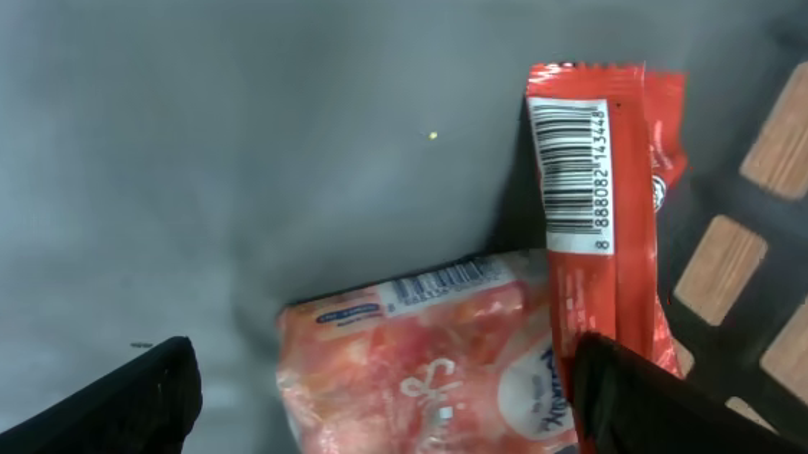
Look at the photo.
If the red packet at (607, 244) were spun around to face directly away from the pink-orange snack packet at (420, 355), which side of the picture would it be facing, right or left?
right
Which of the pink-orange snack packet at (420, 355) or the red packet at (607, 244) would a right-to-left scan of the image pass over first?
the red packet
